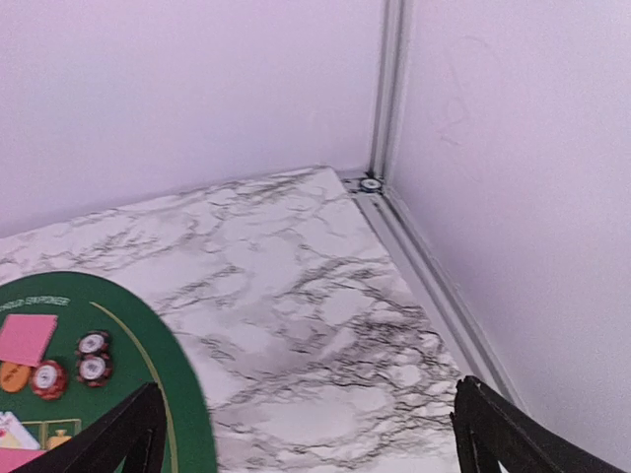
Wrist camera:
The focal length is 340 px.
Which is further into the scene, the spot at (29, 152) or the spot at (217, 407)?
the spot at (29, 152)
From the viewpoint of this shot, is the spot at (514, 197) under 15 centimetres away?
no
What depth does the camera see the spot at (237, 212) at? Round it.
46 centimetres
